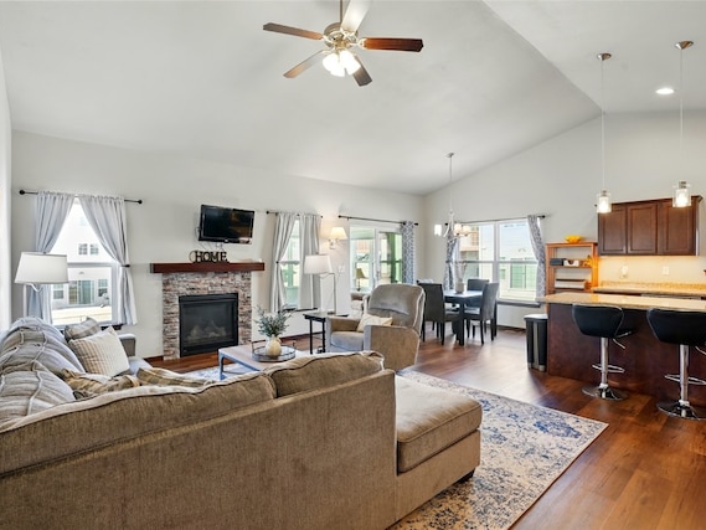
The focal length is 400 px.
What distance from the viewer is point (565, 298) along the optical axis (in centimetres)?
437

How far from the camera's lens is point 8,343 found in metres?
2.11

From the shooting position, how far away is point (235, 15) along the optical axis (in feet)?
10.8

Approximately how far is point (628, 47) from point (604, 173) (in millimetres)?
3024

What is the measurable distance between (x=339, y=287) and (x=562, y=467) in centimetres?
516

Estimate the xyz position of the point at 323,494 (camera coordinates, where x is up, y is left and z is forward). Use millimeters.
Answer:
(-943, 124, 1627)

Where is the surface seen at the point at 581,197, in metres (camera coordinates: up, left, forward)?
(1.12, -3.81, 6.75)

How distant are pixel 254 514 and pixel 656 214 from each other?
6.75m

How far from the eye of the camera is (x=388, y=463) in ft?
6.19

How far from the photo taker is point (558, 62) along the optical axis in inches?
178

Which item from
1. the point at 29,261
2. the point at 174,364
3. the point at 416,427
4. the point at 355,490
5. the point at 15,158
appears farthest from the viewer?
the point at 174,364

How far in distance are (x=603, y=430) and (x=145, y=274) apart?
16.9ft

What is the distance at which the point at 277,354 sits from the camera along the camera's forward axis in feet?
12.0

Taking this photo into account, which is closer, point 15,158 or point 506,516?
point 506,516

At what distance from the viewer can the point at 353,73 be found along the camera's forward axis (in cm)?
307

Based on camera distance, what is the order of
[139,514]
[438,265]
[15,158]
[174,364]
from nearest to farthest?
[139,514] < [15,158] < [174,364] < [438,265]

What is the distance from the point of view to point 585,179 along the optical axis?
672 centimetres

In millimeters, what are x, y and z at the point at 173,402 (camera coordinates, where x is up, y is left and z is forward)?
(-457, 598, 1301)

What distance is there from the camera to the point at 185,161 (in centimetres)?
537

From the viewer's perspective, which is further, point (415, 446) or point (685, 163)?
point (685, 163)

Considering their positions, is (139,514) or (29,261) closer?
(139,514)

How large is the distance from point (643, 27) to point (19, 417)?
4935 millimetres

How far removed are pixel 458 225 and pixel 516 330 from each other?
7.97 feet
